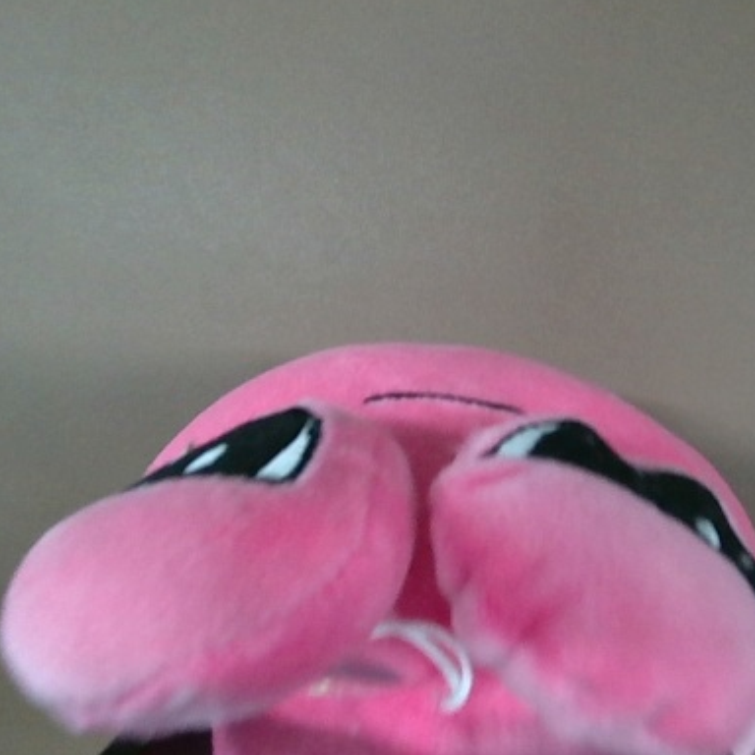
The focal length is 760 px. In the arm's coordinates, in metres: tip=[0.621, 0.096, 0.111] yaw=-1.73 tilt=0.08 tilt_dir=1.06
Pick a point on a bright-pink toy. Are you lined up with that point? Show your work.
Bright-pink toy: pixel (453, 598)
Spot straight below the gripper: (440, 700)
Gap right in the picture ≈ 0.010 m
Gap up in the picture ≈ 0.039 m
Picture right, in the arm's axes = (cos(yaw), sin(yaw)) = (cos(-1.73), sin(-1.73)) = (-0.159, -0.987)
Picture up, in the arm's axes = (-sin(yaw), cos(yaw)) = (0.987, -0.159)
Move = gap right · picture right + gap up · picture up = 0.010 · (-0.159, -0.987) + 0.039 · (0.987, -0.159) = (0.037, -0.016) m
New position = tip + move = (0.621, 0.096) + (0.037, -0.016) = (0.658, 0.080) m
Length of the move = √(0.037² + (-0.016)²) = 0.040 m
Lined up (within 0.02 m)? 0.040 ≥ 0.02, so no
